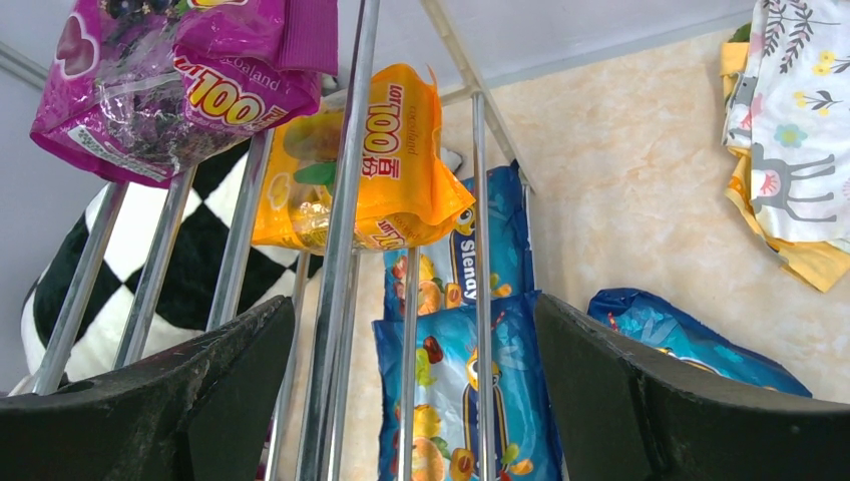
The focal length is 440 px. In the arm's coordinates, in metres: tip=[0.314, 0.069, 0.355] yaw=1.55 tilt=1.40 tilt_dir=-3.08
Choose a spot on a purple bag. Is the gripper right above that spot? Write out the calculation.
Purple bag: at (181, 74)
Spot straight below the gripper: (574, 418)
Error right in the picture ≈ -0.075 m
Error up in the picture ≈ 0.089 m
Picture right, in the arm's axes = (cos(yaw), sin(yaw)) = (cos(1.55), sin(1.55)) = (0.021, 1.000)
Picture up, in the arm's axes = (-sin(yaw), cos(yaw)) = (-1.000, 0.021)
Move = error right · picture right + error up · picture up = -0.075 · (0.021, 1.000) + 0.089 · (-1.000, 0.021) = (-0.091, -0.073) m
New position = tip + move = (0.314, 0.069) + (-0.091, -0.073) = (0.223, -0.004) m
Distance to move = √((-0.091)² + (-0.073)²) = 0.117 m
Lined up (within 0.02 m)? 0.117 ≥ 0.02, so no
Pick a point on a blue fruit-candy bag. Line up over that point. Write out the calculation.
Blue fruit-candy bag: at (632, 311)
Spot straight below the gripper: (574, 418)
Error right in the picture ≈ 0.072 m
Error up in the picture ≈ 0.079 m
Picture right, in the arm's axes = (cos(yaw), sin(yaw)) = (cos(1.55), sin(1.55)) = (0.021, 1.000)
Picture up, in the arm's axes = (-sin(yaw), cos(yaw)) = (-1.000, 0.021)
Move = error right · picture right + error up · picture up = 0.072 · (0.021, 1.000) + 0.079 · (-1.000, 0.021) = (-0.077, 0.074) m
New position = tip + move = (0.314, 0.069) + (-0.077, 0.074) = (0.237, 0.143) m
Distance to move = √((-0.077)² + 0.074²) = 0.107 m
Already lined up (within 0.02 m)? 0.107 ≥ 0.02, so no
